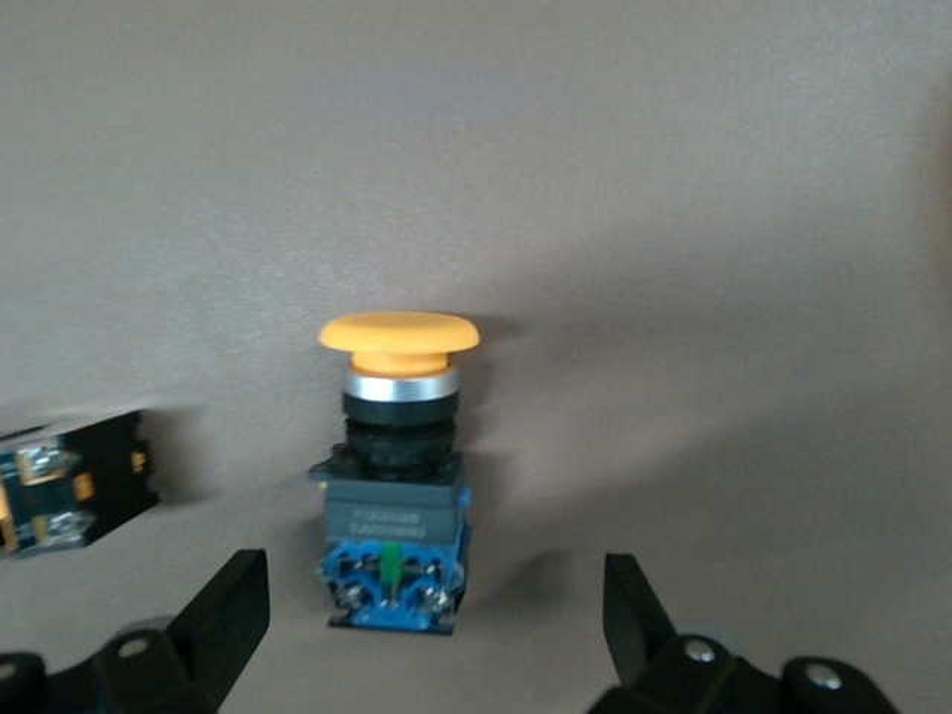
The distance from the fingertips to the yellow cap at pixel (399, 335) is 7.2 centimetres.
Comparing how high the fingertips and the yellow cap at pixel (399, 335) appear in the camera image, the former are lower.
